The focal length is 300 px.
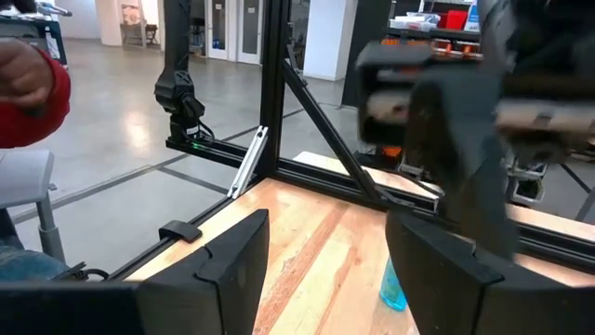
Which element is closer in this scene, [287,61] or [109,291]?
[109,291]

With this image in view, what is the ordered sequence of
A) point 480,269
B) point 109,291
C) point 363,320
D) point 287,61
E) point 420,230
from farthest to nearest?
point 287,61, point 363,320, point 420,230, point 480,269, point 109,291

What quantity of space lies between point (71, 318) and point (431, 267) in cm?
7.4

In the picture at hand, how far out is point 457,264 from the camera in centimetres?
6.6

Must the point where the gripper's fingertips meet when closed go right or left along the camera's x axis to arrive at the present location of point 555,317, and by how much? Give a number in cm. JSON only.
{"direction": "right", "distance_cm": 2.7}

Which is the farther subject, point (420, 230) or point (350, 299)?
point (350, 299)

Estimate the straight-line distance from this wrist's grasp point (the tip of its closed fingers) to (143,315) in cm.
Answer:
7.9

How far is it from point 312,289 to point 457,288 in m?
0.362

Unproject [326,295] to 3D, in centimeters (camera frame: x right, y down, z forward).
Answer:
(3.6, 16.7, 39.6)

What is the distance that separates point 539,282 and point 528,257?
587 mm

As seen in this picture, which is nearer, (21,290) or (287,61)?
(21,290)

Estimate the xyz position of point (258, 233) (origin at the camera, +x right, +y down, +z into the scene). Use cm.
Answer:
(-1.2, 1.8, 8.6)

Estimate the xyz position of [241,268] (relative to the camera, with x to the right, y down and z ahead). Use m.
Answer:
(-0.014, 0.024, 0.071)

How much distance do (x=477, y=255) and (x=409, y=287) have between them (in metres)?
0.025

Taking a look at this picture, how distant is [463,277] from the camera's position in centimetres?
6.4

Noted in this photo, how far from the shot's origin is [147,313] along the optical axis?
0.036 metres

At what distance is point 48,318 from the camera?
3.6cm

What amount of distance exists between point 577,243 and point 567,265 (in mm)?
53

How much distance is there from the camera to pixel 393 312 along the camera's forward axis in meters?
0.385

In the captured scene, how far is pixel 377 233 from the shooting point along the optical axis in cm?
52.6

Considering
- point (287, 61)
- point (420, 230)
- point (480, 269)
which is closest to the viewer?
point (480, 269)

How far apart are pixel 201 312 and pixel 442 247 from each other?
0.188ft

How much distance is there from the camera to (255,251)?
8.3 centimetres

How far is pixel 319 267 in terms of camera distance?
0.438 metres

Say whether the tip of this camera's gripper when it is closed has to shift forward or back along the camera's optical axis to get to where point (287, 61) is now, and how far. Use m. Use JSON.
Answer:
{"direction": "forward", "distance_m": 0.420}

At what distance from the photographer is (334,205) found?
1.928 feet

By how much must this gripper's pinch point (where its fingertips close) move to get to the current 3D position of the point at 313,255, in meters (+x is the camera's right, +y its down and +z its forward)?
(0.011, 0.114, 0.351)
